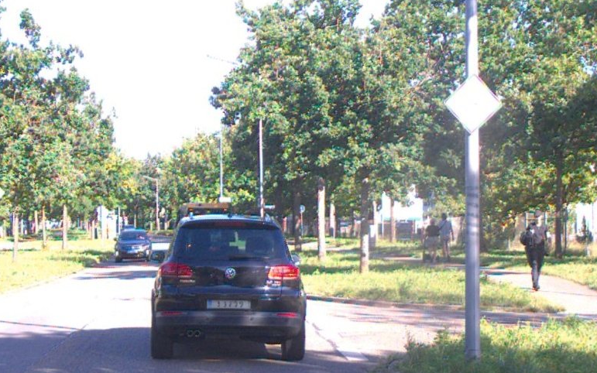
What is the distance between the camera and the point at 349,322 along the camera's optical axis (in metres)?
20.6

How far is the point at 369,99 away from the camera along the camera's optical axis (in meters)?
33.7

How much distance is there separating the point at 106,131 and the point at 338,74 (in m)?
46.1

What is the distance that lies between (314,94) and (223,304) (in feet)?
65.8

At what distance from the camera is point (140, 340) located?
17.2 meters

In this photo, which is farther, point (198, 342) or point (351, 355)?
point (351, 355)

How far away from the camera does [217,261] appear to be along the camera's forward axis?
13.8 m

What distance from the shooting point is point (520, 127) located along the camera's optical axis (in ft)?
144

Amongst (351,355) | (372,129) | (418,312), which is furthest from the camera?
(372,129)

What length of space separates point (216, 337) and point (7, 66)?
1146 inches

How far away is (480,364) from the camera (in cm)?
1180

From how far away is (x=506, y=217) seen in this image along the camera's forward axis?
200 ft

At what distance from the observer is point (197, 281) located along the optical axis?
45.4 feet

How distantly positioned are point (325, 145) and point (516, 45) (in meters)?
19.5

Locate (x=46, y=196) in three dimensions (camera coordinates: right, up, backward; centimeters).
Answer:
(-1309, -50, -6468)

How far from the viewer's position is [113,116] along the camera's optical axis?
78.1m

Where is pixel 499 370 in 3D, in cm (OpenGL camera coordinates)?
(186, -162, -1160)

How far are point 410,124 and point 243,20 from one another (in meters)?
14.1

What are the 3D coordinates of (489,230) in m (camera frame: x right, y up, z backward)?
(10.07, -2.23, -66.21)

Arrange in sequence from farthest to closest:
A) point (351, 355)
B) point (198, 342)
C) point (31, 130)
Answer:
point (31, 130)
point (351, 355)
point (198, 342)

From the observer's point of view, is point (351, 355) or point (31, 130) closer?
point (351, 355)

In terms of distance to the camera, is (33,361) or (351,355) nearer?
(33,361)

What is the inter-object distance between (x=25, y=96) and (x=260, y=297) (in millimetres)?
29400
